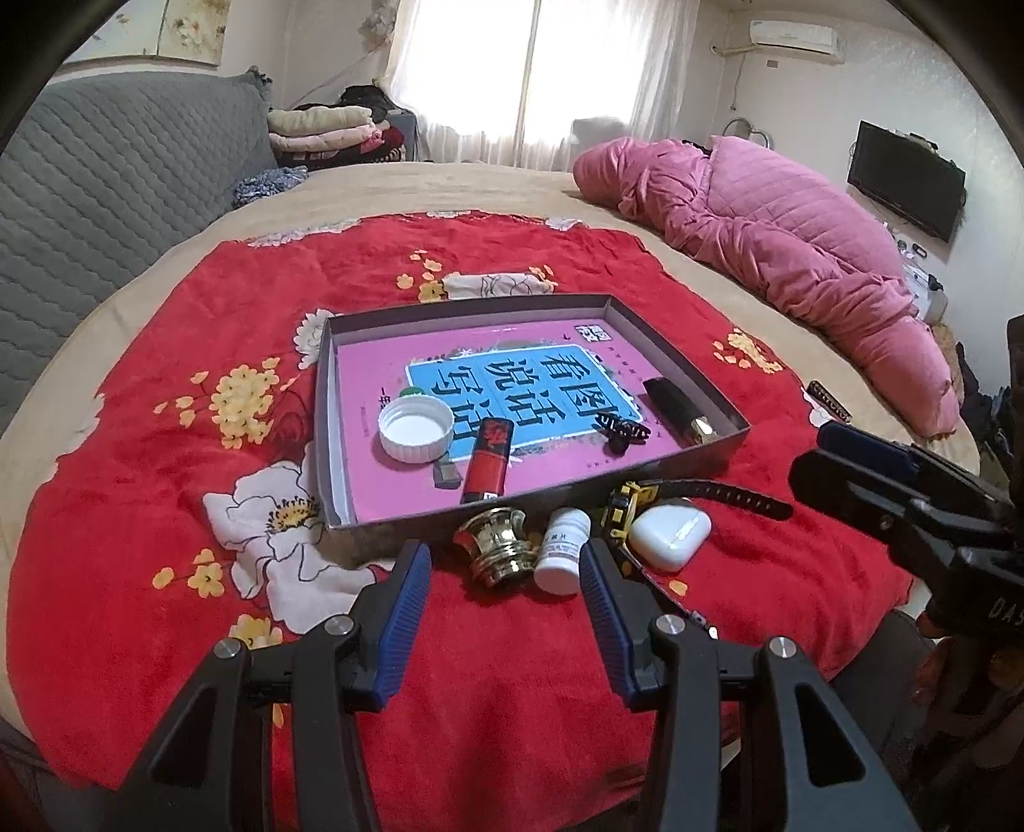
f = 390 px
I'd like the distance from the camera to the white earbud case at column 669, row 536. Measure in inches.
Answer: 8.7 inches
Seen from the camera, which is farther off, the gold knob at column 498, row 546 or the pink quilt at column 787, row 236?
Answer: the pink quilt
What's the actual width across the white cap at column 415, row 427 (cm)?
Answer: 5.1 centimetres
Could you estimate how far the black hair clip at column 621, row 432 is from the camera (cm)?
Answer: 27.4 centimetres
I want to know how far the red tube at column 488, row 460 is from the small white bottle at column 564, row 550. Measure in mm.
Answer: 76 millimetres
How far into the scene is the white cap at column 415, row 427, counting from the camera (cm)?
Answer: 26.2 centimetres
